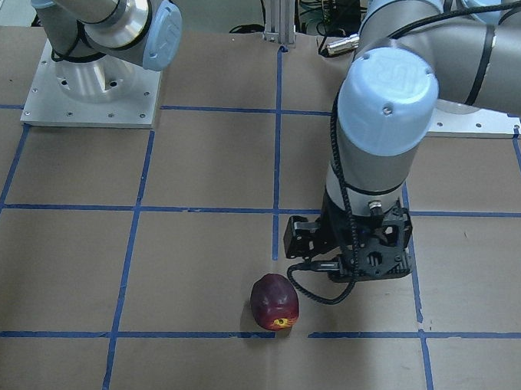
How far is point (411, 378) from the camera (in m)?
0.828
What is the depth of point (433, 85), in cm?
41.5
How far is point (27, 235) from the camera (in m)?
0.924
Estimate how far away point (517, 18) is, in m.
0.486
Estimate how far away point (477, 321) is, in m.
0.881
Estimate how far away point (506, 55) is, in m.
0.468
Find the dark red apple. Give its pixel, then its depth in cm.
(274, 299), 80.4 cm
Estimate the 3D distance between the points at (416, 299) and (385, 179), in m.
0.458
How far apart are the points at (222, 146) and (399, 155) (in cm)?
65.6
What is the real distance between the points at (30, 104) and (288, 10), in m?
0.554
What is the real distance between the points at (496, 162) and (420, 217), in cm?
20.9
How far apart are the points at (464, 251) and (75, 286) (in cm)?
66.3
